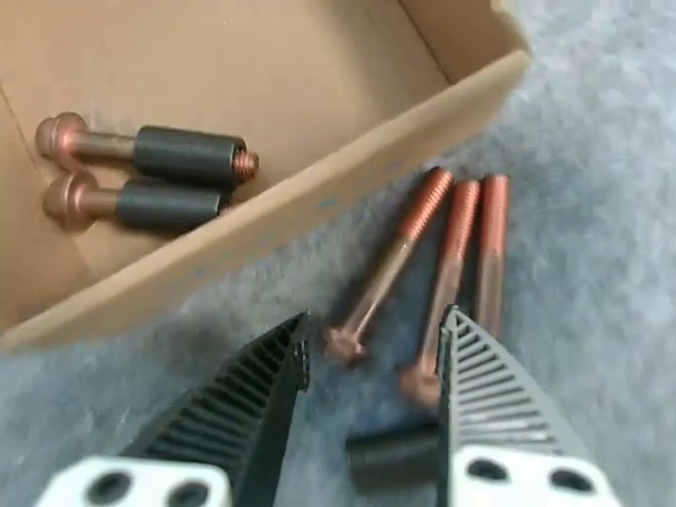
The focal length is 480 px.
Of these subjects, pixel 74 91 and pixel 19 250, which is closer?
pixel 19 250

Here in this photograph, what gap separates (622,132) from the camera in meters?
0.18

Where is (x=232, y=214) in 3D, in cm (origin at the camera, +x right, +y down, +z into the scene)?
(-2.7, -1.0, 12.5)

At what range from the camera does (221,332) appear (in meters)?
0.17

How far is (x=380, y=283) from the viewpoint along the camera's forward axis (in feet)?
0.55

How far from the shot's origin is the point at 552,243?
0.17 metres

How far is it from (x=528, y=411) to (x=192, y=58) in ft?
0.56

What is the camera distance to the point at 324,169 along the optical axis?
12.6 centimetres

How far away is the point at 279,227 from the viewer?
151 millimetres

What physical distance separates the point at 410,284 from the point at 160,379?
9.7 centimetres

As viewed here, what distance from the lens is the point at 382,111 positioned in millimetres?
179

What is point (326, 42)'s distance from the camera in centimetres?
18.3

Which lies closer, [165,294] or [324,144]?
[165,294]

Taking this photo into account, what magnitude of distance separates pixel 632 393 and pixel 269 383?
0.13m

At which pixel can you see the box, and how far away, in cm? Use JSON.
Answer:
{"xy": [318, 202], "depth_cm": 14.6}

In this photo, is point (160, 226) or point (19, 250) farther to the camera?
point (160, 226)

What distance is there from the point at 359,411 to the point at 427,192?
81mm

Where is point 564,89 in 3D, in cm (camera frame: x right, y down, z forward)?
(8.5, -6.2, 17.9)
